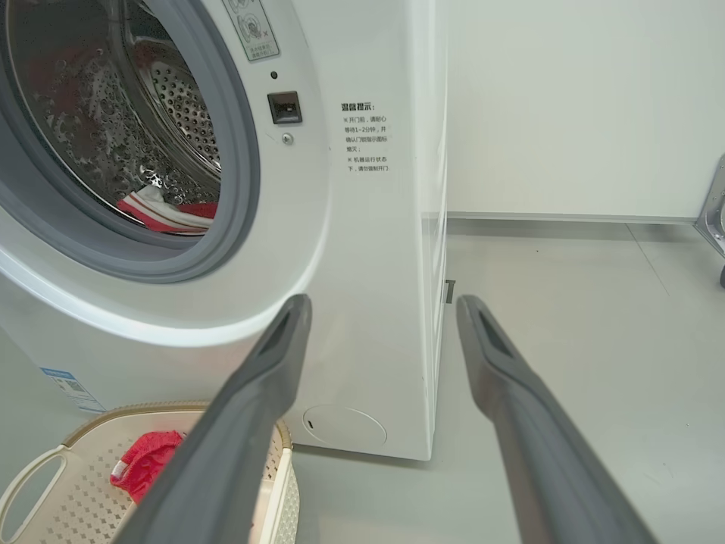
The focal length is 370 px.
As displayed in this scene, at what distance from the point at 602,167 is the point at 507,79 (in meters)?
0.273

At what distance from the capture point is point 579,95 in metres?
0.686

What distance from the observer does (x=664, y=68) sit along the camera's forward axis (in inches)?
24.63

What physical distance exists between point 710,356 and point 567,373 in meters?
0.237

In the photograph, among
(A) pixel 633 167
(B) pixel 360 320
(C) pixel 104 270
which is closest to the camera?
(B) pixel 360 320

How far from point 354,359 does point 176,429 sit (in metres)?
0.260

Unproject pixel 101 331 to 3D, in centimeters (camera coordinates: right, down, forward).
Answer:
(-30.1, 6.8, 42.8)

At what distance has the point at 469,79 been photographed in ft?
2.346

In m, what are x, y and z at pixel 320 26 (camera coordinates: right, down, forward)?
(-0.023, -0.134, 0.202)

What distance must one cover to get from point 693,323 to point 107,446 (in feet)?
3.004

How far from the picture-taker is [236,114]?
25.7 cm

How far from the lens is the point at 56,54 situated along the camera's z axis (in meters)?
0.449

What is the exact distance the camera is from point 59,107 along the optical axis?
0.447 m

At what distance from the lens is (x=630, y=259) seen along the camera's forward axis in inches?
31.43

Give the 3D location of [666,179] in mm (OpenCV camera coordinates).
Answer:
(621, -190, 741)

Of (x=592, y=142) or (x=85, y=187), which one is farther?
(x=592, y=142)

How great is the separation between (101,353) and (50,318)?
0.069 metres

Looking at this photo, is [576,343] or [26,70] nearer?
[26,70]

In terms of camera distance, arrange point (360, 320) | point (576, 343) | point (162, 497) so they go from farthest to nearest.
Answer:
1. point (576, 343)
2. point (360, 320)
3. point (162, 497)

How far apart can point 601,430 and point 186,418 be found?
0.542m

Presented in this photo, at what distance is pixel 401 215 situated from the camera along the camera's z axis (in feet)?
0.858

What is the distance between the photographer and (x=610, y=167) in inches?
29.71

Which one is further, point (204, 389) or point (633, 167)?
point (633, 167)
